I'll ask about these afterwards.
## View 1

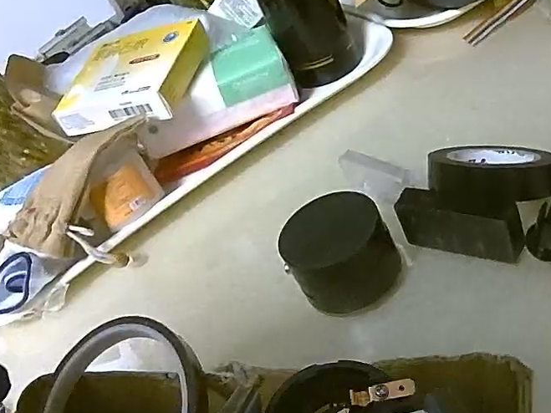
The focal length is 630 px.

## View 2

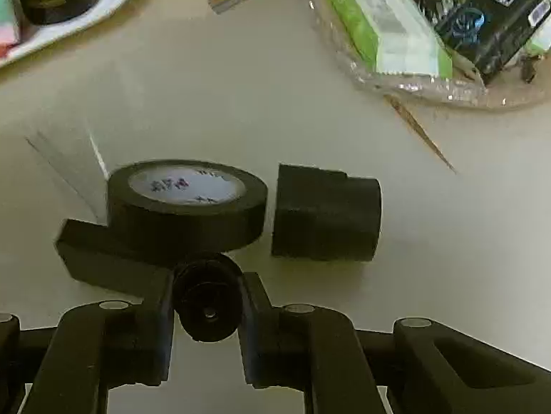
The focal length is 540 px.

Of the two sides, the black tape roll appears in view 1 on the right.
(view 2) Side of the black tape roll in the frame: left.
